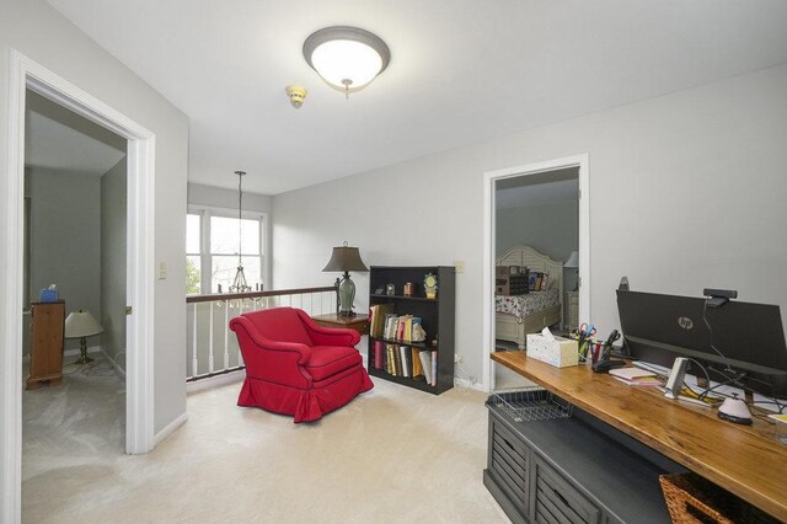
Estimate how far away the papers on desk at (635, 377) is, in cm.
154.9
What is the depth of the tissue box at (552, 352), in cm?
175.2
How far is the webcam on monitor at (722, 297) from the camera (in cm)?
128.0
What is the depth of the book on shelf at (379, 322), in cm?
384.3
